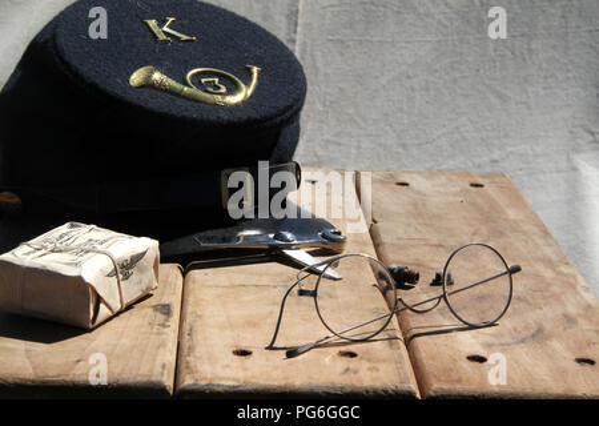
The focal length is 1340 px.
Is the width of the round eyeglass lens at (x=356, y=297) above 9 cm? No
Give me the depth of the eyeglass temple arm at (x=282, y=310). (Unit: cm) Maybe 68.3 cm.
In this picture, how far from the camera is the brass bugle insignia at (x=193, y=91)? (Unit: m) Close to 0.734 m.
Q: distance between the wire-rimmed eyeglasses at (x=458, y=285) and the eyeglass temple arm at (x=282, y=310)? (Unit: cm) They're about 10.7 cm apart.
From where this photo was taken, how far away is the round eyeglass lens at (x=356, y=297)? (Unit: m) That's 0.710 m.
